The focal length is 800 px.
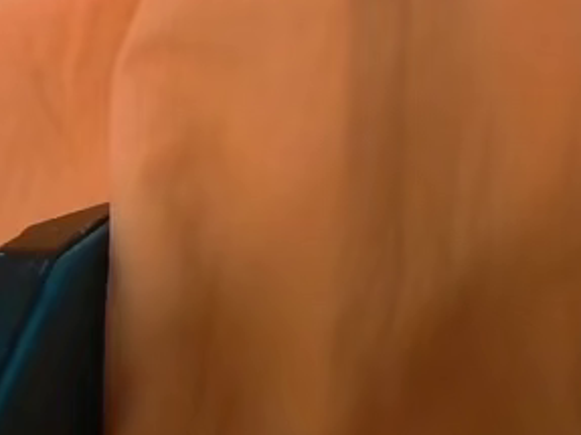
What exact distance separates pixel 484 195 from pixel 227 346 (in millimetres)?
37

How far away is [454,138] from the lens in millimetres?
100

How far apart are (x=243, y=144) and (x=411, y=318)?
0.091 feet

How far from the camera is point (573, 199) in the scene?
10.1 centimetres

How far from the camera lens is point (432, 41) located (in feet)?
0.333

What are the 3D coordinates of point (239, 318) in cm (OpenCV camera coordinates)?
(-0.5, 1.1, 8.7)

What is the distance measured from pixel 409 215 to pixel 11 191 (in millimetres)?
50

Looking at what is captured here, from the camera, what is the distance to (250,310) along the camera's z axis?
3.45 inches

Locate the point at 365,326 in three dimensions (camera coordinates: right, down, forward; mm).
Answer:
(8, 12, 90)

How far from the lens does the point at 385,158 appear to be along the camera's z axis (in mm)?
96

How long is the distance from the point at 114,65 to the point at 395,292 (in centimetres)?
4.7

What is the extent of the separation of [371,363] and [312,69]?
3.5 centimetres

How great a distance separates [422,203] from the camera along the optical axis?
0.096 metres

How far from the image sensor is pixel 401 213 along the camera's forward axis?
95mm

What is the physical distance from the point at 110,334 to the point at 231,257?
15 mm

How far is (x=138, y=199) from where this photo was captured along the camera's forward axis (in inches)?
3.47

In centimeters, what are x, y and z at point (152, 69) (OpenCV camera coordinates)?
(-1.6, -1.7, 9.4)

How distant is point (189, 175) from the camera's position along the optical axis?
90 millimetres
